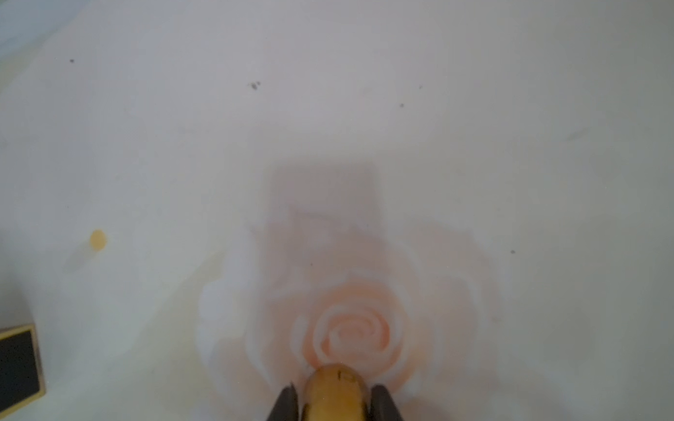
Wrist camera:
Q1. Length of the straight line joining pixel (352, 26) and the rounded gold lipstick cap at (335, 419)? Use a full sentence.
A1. Measured in 3D, the distance from pixel (352, 26) to the rounded gold lipstick cap at (335, 419) is 10.3 cm.

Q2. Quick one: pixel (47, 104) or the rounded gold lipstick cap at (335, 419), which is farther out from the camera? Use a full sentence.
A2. Measured from the camera, the farther of the rounded gold lipstick cap at (335, 419) and pixel (47, 104) is pixel (47, 104).

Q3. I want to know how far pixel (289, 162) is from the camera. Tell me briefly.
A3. Measured from the camera, pixel (289, 162) is 10.3 cm away.

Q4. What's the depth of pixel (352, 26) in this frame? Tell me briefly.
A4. The photo places pixel (352, 26) at a depth of 10.3 cm.

